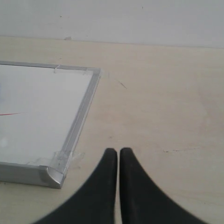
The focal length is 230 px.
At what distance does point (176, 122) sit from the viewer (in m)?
0.39

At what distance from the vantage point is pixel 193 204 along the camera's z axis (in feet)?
0.91

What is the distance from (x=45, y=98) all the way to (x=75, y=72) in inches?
4.38

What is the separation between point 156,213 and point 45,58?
1.881ft

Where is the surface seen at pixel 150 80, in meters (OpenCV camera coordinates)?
(0.084, -0.069, 0.495)

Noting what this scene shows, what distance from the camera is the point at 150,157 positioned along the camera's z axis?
0.33 metres

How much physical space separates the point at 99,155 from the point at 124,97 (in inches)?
5.87

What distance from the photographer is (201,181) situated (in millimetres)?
300

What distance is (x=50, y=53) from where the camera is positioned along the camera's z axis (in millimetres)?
602

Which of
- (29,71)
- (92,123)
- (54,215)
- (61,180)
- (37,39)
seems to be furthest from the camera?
(37,39)

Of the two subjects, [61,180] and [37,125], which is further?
[37,125]

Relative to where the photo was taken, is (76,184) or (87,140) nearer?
(76,184)

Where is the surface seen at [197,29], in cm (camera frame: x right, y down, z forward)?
(22.6, -21.8, 59.7)

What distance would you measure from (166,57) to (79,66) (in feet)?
0.73

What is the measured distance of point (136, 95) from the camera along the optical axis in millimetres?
454

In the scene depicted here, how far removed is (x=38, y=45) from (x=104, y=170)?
62.1 cm

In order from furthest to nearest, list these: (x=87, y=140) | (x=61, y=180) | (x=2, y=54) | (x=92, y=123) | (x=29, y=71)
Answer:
(x=2, y=54) → (x=29, y=71) → (x=92, y=123) → (x=87, y=140) → (x=61, y=180)

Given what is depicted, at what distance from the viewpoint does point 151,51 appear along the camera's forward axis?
2.006 feet

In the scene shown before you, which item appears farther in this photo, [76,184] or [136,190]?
[76,184]

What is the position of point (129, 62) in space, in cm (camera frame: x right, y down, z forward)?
(4.3, -12.3, 56.1)

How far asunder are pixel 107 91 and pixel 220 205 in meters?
0.28

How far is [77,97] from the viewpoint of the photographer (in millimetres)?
447

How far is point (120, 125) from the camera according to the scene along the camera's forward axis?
384mm
